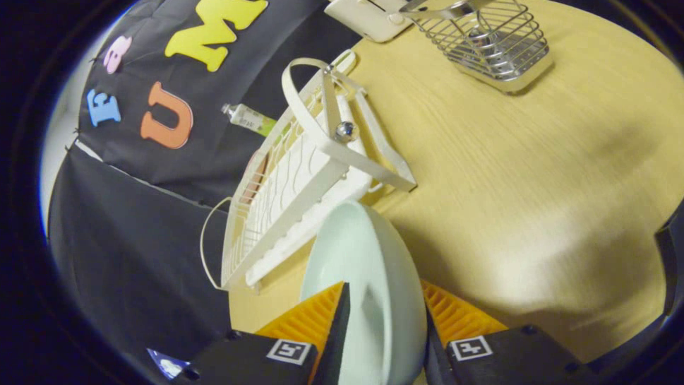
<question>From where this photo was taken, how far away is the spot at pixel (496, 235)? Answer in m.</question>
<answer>0.112 m</answer>
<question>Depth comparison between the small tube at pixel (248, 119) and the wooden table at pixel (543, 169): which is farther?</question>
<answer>The small tube</answer>
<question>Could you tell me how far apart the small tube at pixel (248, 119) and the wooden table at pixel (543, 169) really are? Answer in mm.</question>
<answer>607 mm</answer>
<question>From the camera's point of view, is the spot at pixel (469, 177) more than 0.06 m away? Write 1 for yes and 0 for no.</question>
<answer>1</answer>
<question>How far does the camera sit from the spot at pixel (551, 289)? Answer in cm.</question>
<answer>6.9 cm</answer>
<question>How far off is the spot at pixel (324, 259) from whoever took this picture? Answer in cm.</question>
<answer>22.1 cm</answer>
